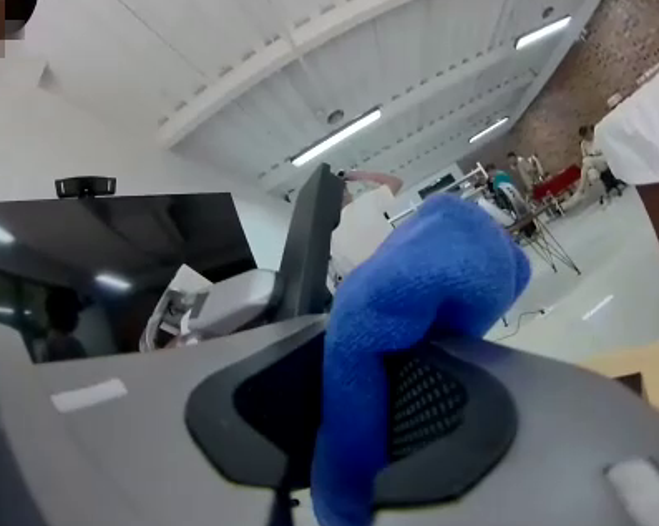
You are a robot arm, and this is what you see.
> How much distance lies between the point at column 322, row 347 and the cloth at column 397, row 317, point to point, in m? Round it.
~0.03 m
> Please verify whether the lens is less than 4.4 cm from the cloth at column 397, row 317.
No
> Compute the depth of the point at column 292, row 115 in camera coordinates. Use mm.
~2464 mm
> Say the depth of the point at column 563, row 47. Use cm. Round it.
~206 cm
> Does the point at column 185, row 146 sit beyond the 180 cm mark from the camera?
Yes
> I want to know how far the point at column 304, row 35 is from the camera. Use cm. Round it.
~141 cm
